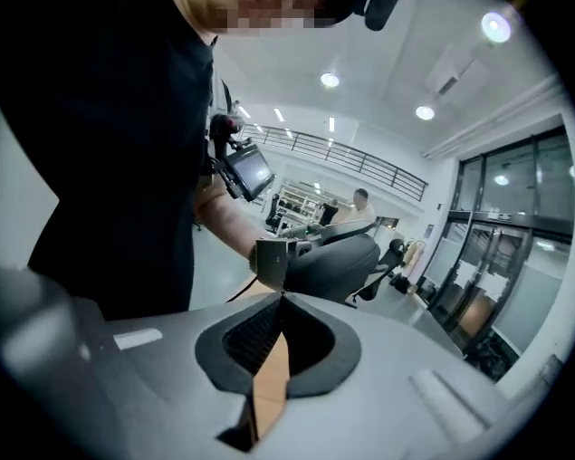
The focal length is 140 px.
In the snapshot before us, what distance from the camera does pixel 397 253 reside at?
4.180 ft

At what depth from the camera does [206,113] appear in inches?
5.56

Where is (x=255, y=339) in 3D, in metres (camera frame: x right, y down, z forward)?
(-0.020, 0.072, 0.075)

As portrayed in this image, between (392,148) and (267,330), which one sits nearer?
(267,330)

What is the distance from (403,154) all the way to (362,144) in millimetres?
1331

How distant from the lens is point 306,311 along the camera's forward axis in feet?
0.251

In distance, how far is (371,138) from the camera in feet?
10.975

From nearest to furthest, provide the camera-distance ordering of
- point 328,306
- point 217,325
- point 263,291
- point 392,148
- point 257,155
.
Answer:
point 217,325 → point 328,306 → point 257,155 → point 263,291 → point 392,148

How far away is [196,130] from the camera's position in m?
0.135

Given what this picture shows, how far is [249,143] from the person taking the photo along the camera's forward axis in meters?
0.241

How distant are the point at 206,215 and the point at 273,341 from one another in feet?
0.906

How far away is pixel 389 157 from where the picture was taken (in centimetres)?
334.8

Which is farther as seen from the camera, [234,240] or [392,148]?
[392,148]

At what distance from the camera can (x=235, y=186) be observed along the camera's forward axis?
0.725 ft

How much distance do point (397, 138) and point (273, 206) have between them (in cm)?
427.7

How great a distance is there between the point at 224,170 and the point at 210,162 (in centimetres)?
3.1

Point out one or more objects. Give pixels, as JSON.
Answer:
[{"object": "case", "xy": [332, 262]}]

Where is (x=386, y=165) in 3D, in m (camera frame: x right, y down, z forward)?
(3.006, -1.943, 3.420)
